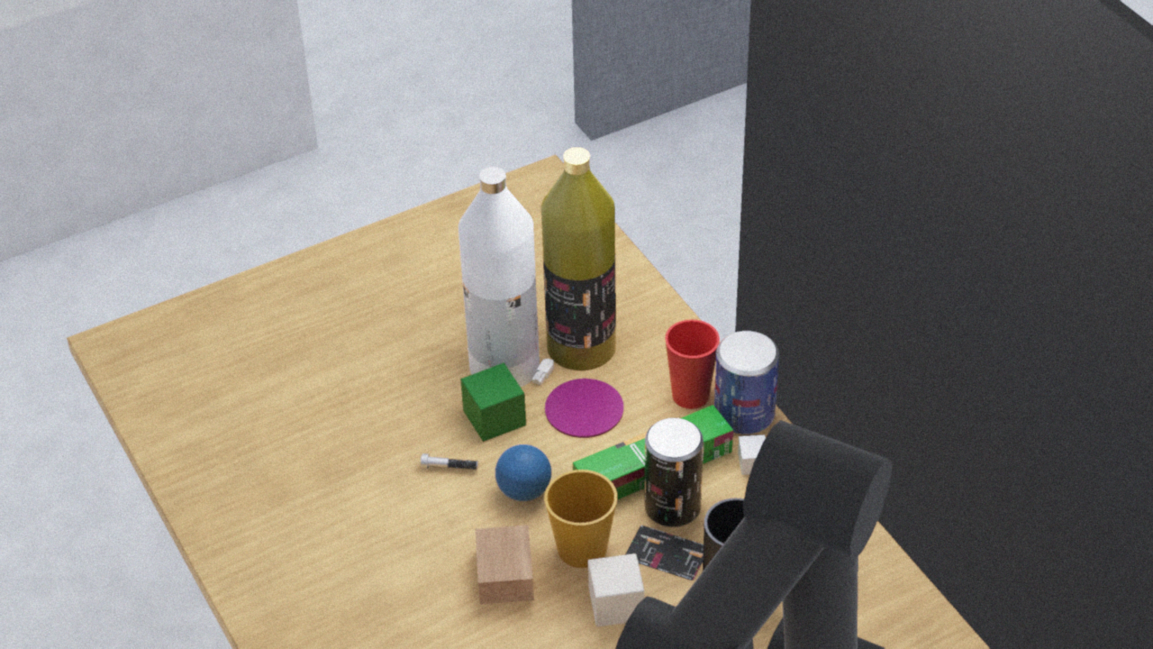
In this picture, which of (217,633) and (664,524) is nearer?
(664,524)

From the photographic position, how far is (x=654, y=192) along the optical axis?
419.6 centimetres

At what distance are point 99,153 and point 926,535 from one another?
1904 millimetres

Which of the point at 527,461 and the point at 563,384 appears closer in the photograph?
the point at 527,461

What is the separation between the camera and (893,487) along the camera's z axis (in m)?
3.035

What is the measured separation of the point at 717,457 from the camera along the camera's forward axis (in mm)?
2443

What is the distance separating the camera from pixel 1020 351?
258.2 centimetres

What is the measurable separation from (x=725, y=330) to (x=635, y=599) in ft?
5.574

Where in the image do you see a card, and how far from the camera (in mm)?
(667, 553), 2342 mm

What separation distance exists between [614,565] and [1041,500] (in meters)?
0.697

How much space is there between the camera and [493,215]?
7.733 ft

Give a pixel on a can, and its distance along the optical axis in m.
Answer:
(673, 472), 2.298 m

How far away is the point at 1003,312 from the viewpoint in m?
2.583

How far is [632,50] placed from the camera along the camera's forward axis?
4.208 m

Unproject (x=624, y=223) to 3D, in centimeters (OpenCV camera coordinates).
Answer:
(9.7, -20.5, 413.0)

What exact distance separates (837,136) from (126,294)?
5.719 ft

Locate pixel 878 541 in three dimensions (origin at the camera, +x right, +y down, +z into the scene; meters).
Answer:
(0.347, 0.249, 2.349)

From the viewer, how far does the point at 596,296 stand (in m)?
2.470

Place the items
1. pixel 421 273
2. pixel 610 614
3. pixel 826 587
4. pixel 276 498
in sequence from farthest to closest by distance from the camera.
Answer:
pixel 421 273, pixel 276 498, pixel 610 614, pixel 826 587
